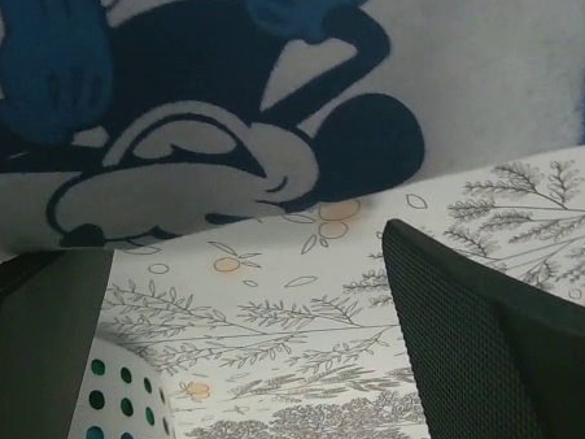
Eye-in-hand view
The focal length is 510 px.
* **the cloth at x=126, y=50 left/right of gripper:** left
